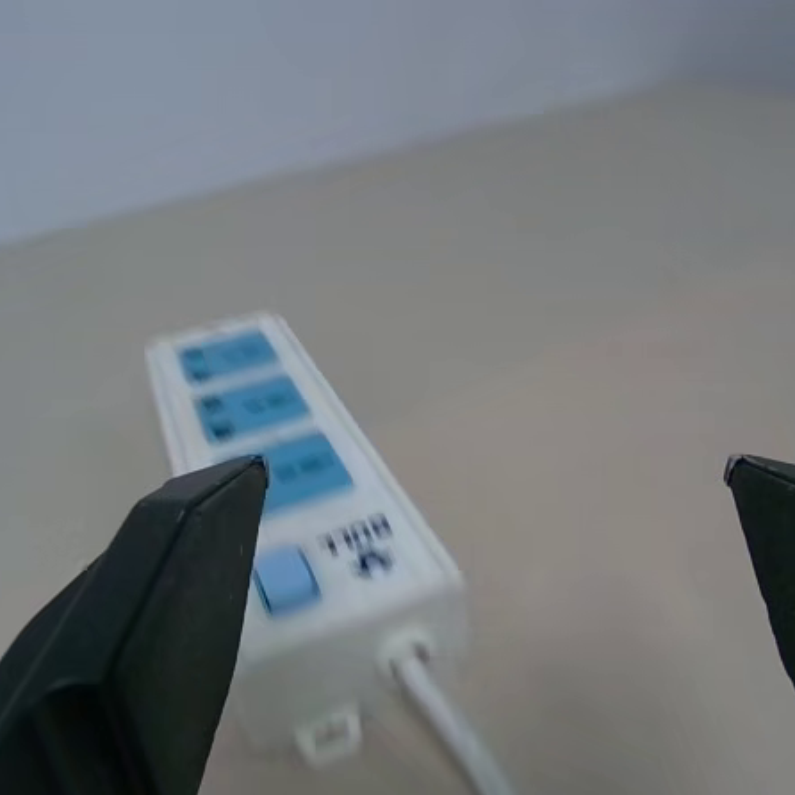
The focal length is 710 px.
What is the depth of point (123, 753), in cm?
6.3
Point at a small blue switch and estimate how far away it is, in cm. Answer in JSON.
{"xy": [284, 580], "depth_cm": 15.8}
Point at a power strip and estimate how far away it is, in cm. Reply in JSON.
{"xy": [352, 578], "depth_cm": 16.1}
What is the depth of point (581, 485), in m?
0.243
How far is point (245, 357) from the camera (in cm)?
25.1
